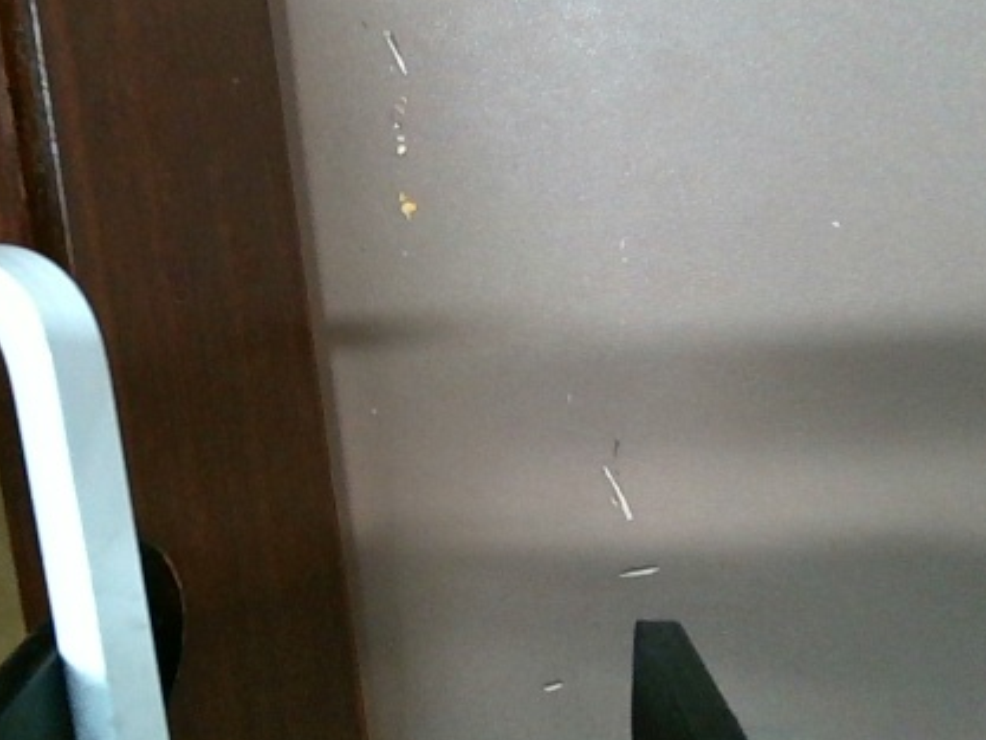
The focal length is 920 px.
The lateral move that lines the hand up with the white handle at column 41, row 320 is 1.6 inches left.
